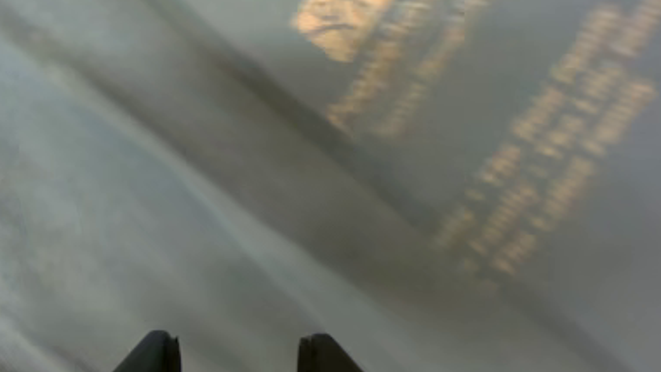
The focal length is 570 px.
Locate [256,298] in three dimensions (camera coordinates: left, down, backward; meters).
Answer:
(0.021, 0.031, -0.155)

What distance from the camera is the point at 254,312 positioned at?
0.155 metres

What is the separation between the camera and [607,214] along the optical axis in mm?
159

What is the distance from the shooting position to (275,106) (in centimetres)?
14.9

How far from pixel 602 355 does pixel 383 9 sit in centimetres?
10.7

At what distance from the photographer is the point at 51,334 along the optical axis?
5.98 inches

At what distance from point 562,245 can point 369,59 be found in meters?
0.070

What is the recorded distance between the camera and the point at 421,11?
0.149 metres

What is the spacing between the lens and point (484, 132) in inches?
6.06

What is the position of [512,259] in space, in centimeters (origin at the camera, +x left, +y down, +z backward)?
(-4.6, 1.9, -15.8)

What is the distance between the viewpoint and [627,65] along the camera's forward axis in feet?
0.507

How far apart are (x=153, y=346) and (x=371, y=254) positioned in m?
0.082

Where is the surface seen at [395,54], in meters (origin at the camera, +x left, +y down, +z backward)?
(-0.016, -0.034, -0.150)

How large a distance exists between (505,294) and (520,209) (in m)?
0.023

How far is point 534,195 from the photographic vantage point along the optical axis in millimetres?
157

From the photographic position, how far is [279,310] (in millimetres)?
156

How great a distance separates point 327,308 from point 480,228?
0.045 metres

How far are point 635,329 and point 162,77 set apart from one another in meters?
0.141
